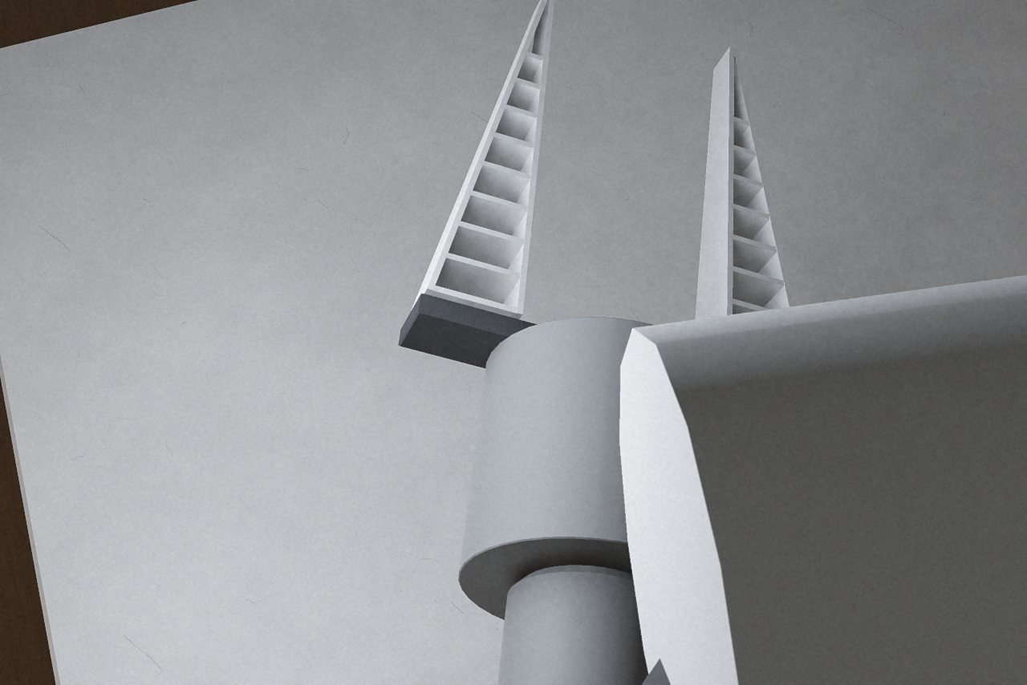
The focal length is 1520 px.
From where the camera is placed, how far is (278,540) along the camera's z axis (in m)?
0.565

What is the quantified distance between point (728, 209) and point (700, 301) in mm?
28

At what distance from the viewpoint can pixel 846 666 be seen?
19.1cm

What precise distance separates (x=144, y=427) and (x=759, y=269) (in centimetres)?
26.6

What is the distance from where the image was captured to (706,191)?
46.1cm

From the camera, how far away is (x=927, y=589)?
19.3cm

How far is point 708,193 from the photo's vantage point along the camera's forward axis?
0.459m

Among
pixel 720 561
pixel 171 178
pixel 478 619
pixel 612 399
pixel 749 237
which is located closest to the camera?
pixel 720 561

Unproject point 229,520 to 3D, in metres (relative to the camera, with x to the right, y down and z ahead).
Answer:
(-0.107, 0.067, 0.569)

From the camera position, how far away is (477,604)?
39.2 centimetres

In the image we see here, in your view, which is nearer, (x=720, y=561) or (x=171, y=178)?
(x=720, y=561)

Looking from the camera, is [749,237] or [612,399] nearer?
[612,399]

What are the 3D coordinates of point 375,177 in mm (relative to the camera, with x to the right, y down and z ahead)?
(-60, -71, 653)

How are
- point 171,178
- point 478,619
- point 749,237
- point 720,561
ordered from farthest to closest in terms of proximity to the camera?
point 171,178
point 478,619
point 749,237
point 720,561

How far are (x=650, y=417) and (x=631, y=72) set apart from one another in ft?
1.542

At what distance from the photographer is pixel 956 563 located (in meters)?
0.193

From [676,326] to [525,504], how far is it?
0.133m

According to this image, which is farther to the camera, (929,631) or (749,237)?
(749,237)

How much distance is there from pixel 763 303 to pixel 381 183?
0.832 feet

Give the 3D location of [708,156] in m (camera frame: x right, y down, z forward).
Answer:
(0.060, -0.057, 0.468)

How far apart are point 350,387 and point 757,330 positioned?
1.285ft

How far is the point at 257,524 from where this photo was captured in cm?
56.8

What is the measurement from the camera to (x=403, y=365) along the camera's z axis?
0.604 m
